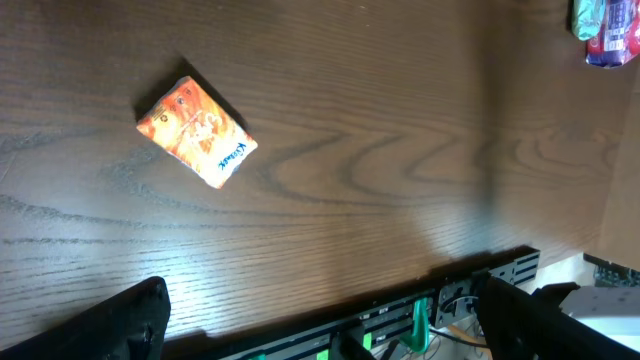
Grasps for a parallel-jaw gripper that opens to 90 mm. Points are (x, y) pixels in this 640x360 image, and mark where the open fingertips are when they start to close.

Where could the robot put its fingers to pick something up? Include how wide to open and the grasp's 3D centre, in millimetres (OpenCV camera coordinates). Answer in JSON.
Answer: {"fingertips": [[166, 166], [226, 101]], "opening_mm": 71, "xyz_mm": [-101, -38, 260]}

